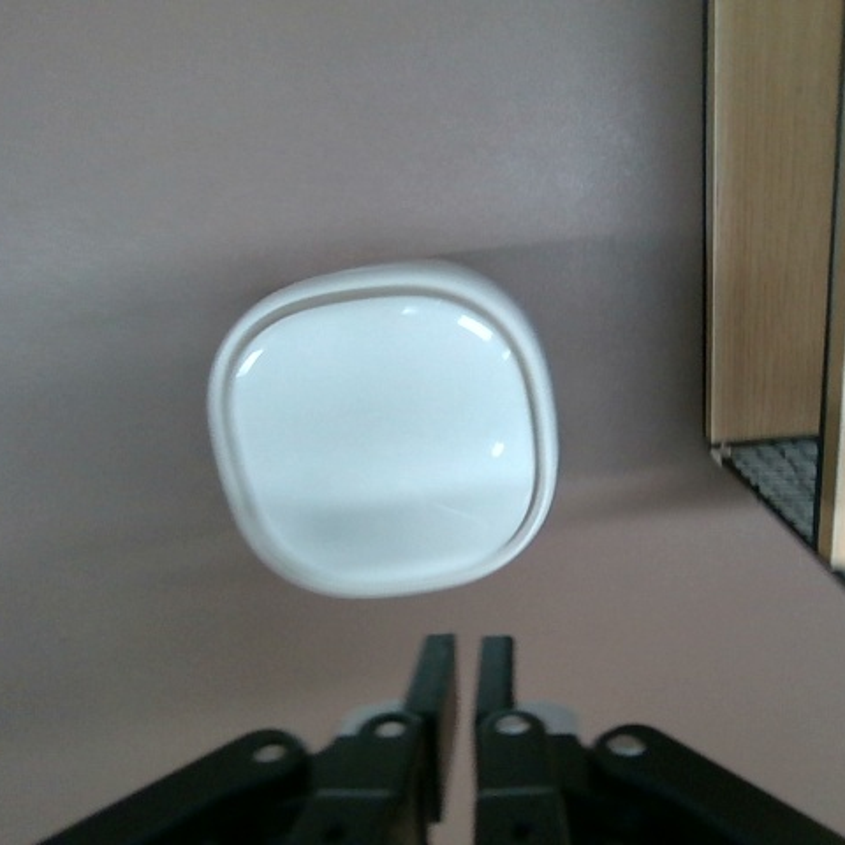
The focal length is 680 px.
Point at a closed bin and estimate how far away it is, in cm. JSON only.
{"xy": [386, 449], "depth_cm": 26.7}
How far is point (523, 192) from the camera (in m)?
0.37
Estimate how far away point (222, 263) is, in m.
0.38
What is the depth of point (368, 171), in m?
0.37
